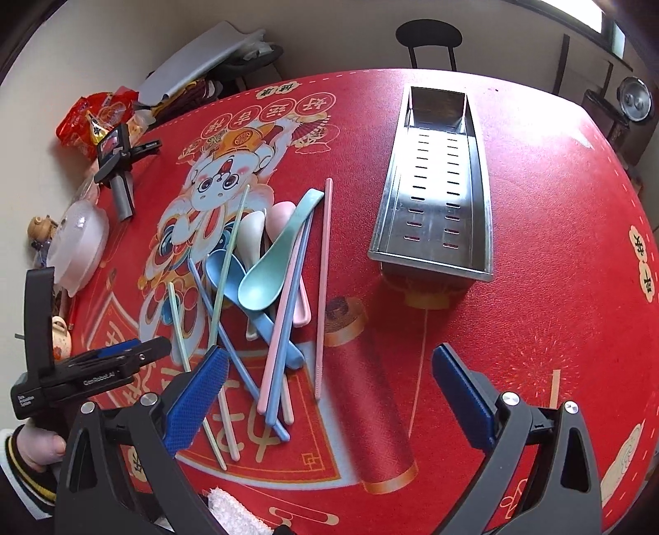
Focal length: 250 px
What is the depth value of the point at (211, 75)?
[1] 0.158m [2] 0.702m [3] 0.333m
[2] 0.702m
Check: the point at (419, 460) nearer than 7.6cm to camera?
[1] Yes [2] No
[2] No
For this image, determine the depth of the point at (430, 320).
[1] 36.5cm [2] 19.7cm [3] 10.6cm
[2] 19.7cm
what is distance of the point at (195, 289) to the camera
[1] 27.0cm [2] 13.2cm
[1] 27.0cm
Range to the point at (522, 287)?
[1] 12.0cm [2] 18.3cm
[2] 18.3cm
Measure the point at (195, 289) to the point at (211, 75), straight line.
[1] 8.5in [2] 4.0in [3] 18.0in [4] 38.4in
[4] 38.4in
